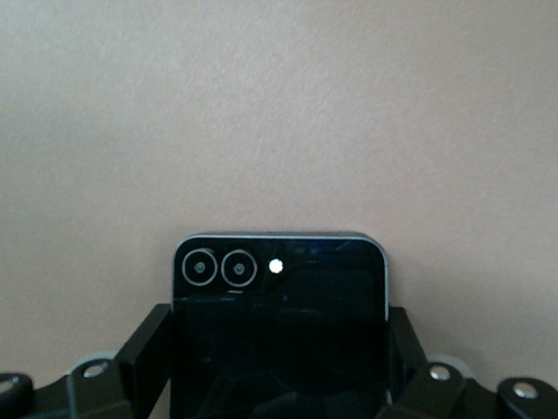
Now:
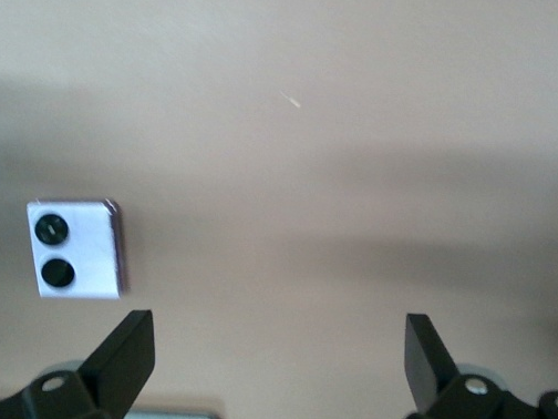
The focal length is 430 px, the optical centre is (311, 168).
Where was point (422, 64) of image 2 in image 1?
out of view
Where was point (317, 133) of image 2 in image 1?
out of view
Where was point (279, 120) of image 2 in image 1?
out of view
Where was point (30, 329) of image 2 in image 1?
out of view
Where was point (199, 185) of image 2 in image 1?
[499, 283]
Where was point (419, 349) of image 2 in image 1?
on the gripper
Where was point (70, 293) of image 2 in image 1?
out of view
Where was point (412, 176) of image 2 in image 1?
out of view
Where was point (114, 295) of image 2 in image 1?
out of view
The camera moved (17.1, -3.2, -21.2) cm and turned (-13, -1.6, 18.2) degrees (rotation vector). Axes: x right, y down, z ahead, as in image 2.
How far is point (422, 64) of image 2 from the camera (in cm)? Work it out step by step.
Same point in image 1: out of view, so can't triangulate
Depth by eye ≈ 33.6 cm
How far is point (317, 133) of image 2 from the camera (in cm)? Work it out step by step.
Same point in image 1: out of view, so can't triangulate
Depth by eye ≈ 35.1 cm
